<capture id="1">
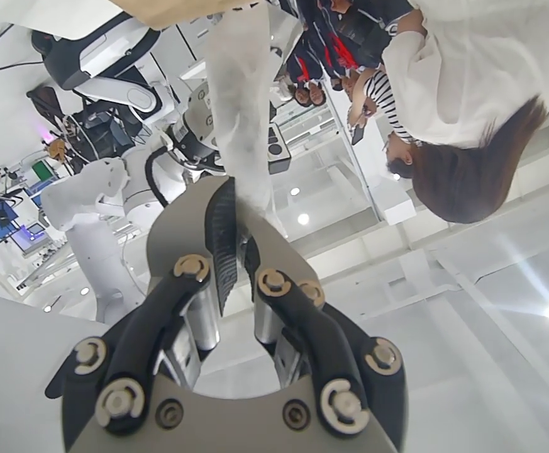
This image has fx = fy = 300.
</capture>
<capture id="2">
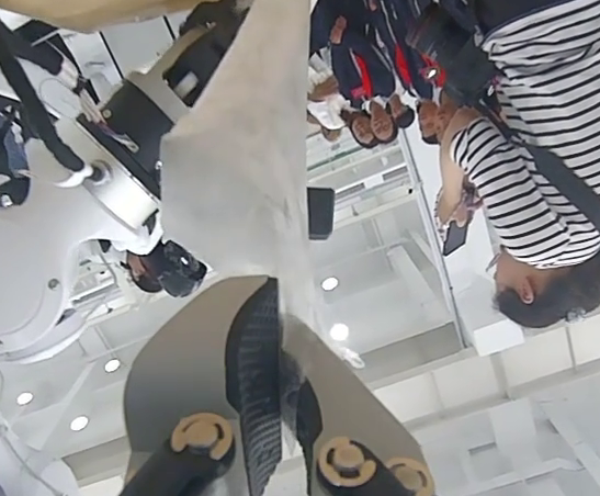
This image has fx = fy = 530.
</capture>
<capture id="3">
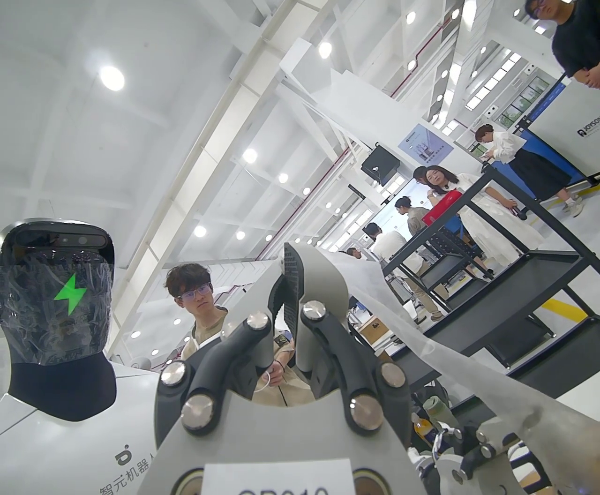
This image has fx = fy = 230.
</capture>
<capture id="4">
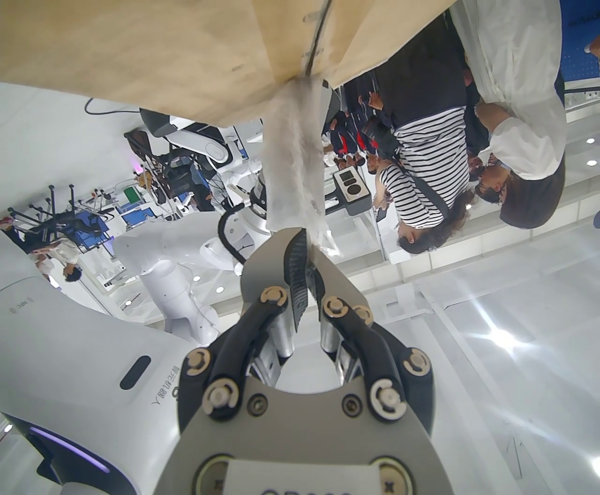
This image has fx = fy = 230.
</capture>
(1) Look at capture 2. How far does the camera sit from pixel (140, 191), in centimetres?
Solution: 29.5 centimeters.
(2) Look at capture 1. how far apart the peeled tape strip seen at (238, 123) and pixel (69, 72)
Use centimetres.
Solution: 196.8 centimeters.
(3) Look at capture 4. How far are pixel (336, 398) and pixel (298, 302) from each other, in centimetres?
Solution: 5.9 centimeters.
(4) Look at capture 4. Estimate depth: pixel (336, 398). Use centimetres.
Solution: 6.1 centimeters.
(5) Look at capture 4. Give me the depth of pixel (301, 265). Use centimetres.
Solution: 12.3 centimeters.
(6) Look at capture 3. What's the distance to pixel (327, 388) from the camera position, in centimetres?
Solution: 7.5 centimeters.
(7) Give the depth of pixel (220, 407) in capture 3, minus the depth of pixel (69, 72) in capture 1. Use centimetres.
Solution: -142.9 centimeters.
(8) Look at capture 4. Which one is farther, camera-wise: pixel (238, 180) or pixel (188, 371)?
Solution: Pixel (238, 180).
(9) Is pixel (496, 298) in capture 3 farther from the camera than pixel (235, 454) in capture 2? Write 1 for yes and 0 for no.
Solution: 1
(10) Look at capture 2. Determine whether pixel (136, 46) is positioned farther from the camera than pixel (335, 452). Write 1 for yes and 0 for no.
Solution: 1
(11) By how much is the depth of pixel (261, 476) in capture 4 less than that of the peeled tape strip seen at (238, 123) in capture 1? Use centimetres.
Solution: 7.9 centimeters.
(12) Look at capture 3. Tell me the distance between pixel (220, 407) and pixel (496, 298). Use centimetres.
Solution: 97.7 centimeters.
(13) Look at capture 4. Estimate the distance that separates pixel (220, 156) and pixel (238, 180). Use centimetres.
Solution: 24.0 centimeters.
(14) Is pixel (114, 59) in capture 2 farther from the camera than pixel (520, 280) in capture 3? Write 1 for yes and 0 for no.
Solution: 1
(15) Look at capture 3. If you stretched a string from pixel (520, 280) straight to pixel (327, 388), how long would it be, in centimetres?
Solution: 94.7 centimeters.
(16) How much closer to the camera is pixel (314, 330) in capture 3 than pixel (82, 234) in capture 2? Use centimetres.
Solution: 20.0 centimeters.
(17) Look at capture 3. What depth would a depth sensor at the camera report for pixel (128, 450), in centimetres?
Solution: 29.0 centimeters.
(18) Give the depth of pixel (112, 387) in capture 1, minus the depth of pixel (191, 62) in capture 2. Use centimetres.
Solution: -23.6 centimeters.
